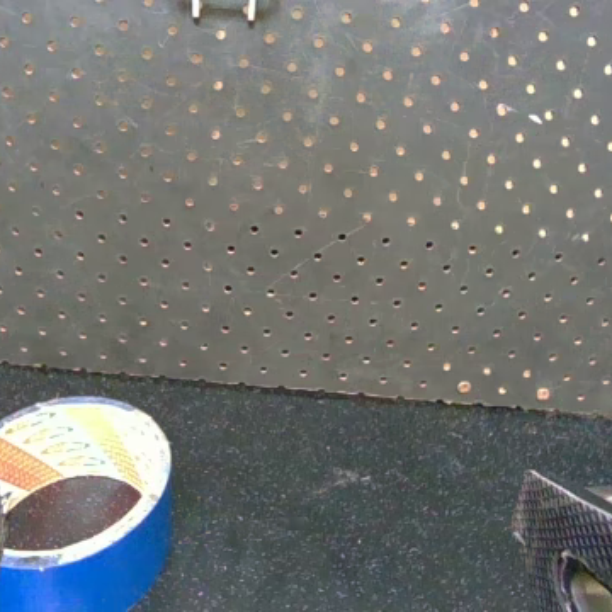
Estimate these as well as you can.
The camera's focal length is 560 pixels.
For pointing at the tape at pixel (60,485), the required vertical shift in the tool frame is down.
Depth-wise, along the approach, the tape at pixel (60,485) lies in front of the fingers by 13.3 cm.
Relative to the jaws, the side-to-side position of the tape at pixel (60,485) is 10.6 cm left.
